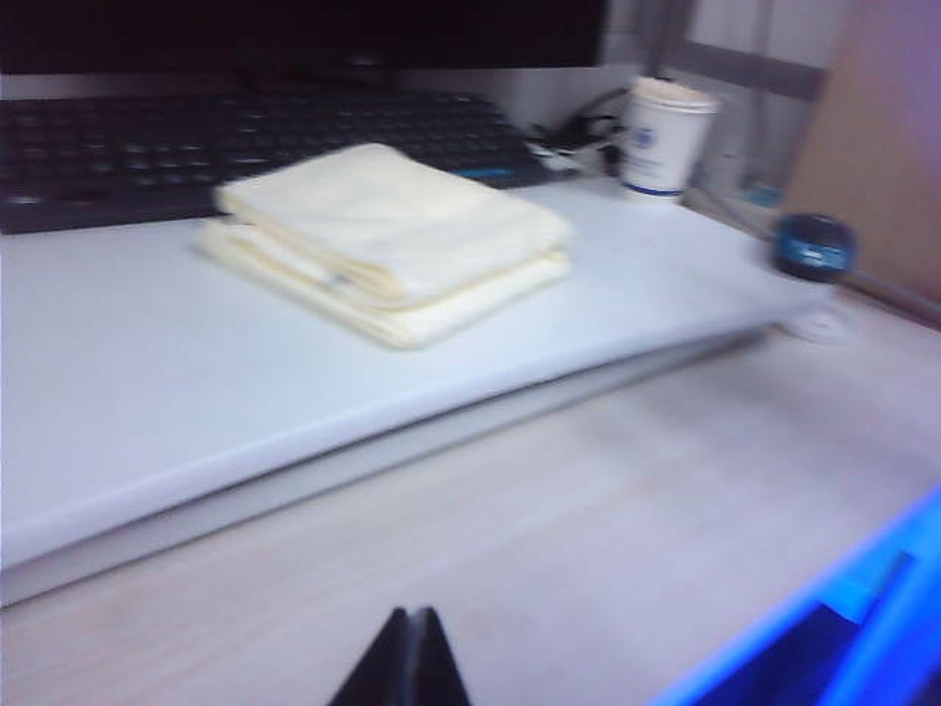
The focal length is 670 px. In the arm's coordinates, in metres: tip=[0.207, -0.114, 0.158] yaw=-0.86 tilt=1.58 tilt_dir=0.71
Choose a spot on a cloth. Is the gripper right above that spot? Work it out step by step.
Cloth: pixel (385, 240)
Spot straight below the gripper: below the picture
Gap right in the picture ≈ -0.046 m
Gap up in the picture ≈ 0.305 m
Picture right, in the arm's axes = (cos(yaw), sin(yaw)) = (cos(-0.86), sin(-0.86)) = (0.652, -0.758)
Picture up, in the arm's axes = (-sin(yaw), cos(yaw)) = (0.758, 0.652)
Move = gap right × picture right + gap up × picture up = -0.046 × (0.652, -0.758) + 0.305 × (0.758, 0.652) = (0.201, 0.234) m
Goal = tip + move = (0.207, -0.114) + (0.201, 0.234) = (0.408, 0.120) m
Length of the move = √(0.201² + 0.234²) = 0.308 m
Lined up (within 0.02 m)? 0.308 ≥ 0.02, so no
